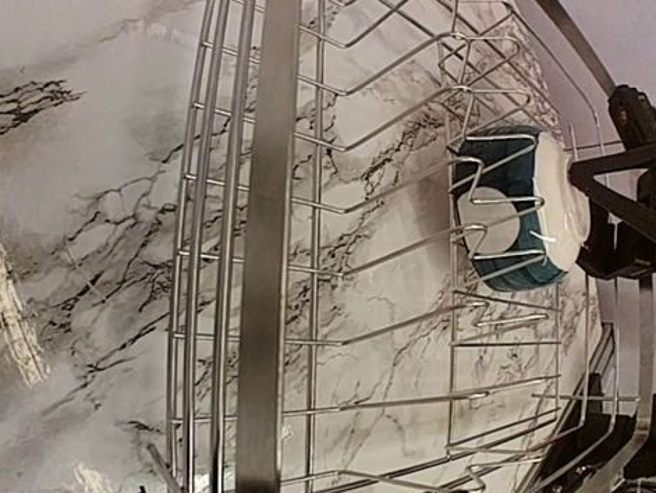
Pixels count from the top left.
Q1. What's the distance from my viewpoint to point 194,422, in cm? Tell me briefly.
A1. Depth: 18.1 centimeters.

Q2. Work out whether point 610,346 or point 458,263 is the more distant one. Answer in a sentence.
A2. Point 610,346 is the farther one.

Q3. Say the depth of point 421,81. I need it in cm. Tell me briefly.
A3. Somewhere near 33.0 centimeters.

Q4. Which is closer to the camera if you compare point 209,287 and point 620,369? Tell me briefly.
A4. Point 209,287, it seems.

